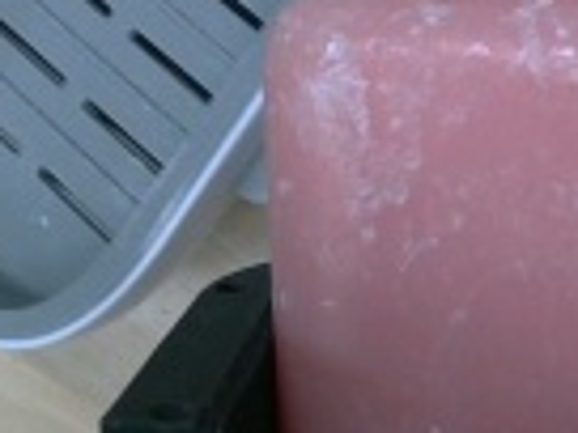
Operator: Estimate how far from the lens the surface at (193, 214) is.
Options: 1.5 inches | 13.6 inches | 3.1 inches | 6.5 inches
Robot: 6.5 inches
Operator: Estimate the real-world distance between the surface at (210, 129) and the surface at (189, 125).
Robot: 0.7 inches
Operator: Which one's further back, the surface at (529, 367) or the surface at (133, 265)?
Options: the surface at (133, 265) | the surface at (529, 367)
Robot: the surface at (133, 265)
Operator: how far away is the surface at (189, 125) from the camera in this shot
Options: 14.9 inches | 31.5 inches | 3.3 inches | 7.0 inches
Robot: 7.0 inches
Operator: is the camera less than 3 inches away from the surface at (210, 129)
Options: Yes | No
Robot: No
